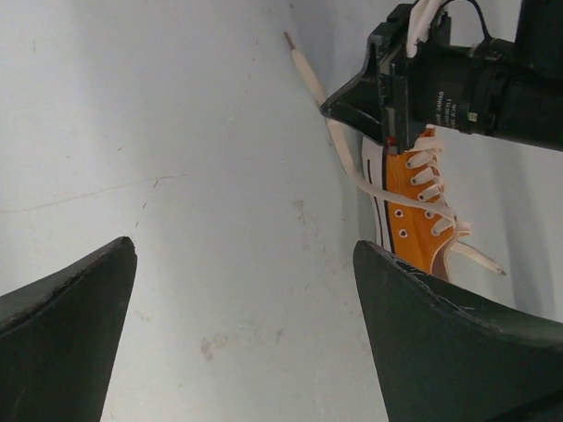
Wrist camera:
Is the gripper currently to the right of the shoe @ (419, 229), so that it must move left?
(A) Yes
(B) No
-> (B) No
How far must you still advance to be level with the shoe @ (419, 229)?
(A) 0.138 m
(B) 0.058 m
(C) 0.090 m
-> (A) 0.138 m
